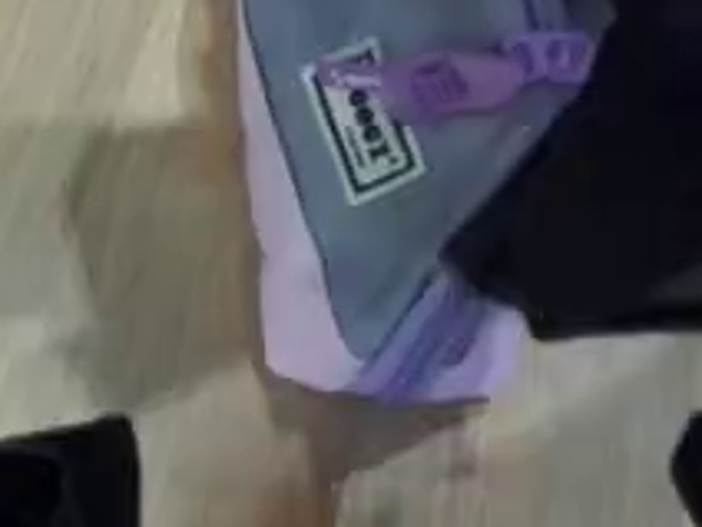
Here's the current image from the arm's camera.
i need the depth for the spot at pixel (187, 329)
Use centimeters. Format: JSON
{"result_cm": 32.5}
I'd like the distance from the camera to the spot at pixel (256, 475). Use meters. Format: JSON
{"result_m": 0.311}
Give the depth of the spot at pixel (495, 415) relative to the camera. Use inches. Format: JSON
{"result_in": 13.4}
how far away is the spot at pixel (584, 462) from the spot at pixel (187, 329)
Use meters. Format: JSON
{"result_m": 0.114}
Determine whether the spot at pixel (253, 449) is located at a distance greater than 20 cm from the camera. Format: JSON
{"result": true}
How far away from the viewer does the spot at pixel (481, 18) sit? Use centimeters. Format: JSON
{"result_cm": 29.1}
